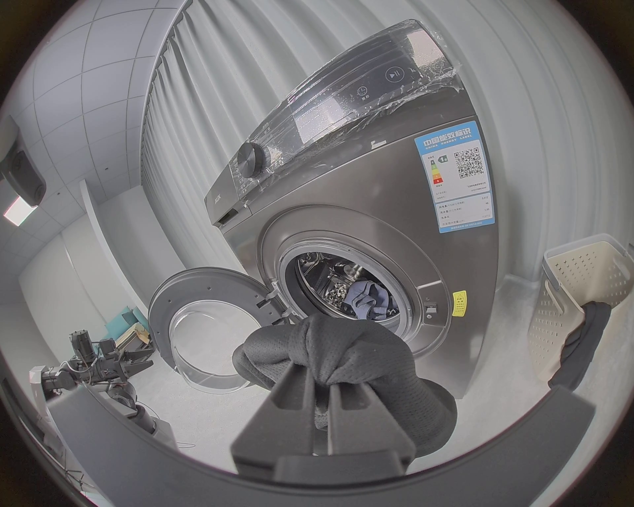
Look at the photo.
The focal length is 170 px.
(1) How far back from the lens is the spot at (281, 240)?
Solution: 35.2 cm
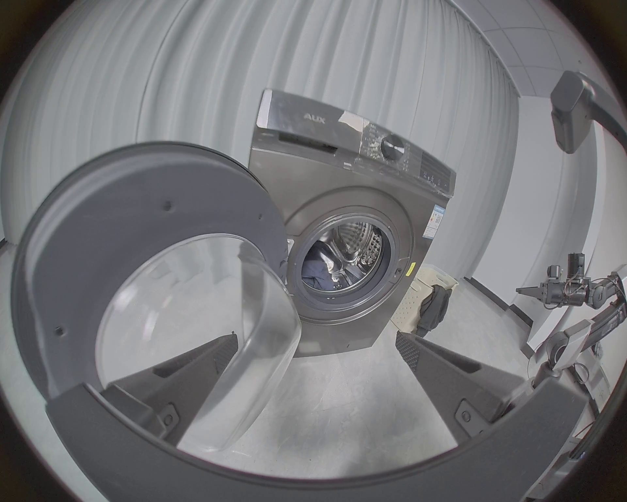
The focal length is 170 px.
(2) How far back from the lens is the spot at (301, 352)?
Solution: 62.3 cm
